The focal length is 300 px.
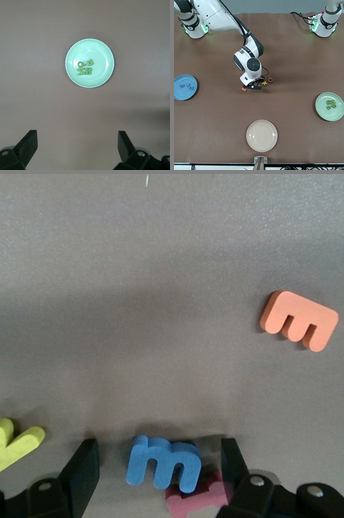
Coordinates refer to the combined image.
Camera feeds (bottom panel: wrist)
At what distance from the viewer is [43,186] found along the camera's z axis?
122mm

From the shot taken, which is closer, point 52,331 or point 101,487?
point 52,331

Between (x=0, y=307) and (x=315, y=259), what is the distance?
5.66 inches

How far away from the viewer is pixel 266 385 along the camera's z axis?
0.486 feet

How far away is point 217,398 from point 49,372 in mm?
82

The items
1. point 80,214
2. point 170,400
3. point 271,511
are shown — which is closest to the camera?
point 271,511

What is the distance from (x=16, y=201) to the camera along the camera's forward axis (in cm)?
12.3

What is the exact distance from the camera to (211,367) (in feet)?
0.475

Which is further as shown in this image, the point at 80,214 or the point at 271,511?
the point at 80,214

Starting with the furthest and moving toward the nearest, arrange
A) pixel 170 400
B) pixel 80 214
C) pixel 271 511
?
pixel 170 400, pixel 80 214, pixel 271 511

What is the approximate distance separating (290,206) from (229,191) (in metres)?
0.028

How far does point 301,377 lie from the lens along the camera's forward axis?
0.147 m

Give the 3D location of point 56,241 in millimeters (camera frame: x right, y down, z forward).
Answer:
(-50, -45, 128)

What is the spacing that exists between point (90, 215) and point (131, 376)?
74mm

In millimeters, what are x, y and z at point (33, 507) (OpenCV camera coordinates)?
(-46, 54, 100)

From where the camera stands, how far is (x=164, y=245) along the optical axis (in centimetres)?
12.9

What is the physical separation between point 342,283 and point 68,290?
12.5 centimetres

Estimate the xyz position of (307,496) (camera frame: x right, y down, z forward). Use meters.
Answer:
(0.045, 0.051, 0.099)

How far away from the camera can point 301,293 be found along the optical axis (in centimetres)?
13.6

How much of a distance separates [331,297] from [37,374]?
144 millimetres

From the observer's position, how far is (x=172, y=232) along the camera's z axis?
0.128 metres

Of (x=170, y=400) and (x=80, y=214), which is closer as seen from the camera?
(x=80, y=214)

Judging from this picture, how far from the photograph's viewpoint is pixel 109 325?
13.8 cm
